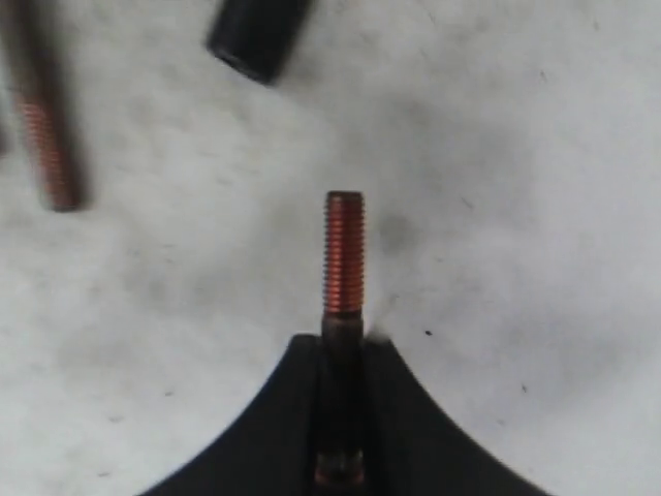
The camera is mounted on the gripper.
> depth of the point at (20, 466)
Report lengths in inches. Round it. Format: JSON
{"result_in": 5}
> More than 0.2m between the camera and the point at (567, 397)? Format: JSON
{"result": false}
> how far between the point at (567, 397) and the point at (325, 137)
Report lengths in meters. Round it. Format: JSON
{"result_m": 0.10}
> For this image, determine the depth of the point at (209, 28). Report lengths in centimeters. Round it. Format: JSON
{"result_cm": 12}
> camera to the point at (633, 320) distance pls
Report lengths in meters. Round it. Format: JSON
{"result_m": 0.14}
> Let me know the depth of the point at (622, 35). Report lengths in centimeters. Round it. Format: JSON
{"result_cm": 13}
